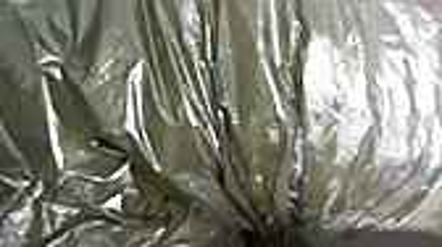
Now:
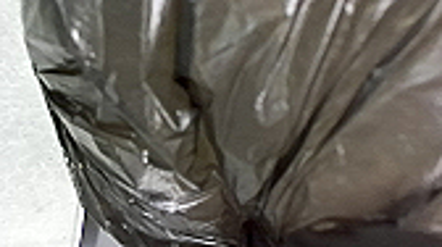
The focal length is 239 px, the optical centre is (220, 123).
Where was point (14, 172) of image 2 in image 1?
out of view
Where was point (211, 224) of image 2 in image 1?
out of view
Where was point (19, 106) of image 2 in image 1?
out of view
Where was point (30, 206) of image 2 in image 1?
out of view
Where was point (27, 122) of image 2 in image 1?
out of view
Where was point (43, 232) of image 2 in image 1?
out of view
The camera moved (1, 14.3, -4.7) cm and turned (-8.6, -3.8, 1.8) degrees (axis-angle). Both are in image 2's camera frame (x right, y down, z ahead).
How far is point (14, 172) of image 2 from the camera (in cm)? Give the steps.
Same point in image 1: out of view, so can't triangulate
Estimated depth ≈ 51.1 cm
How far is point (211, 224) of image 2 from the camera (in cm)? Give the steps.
Same point in image 1: out of view, so can't triangulate
Estimated depth ≈ 14.0 cm
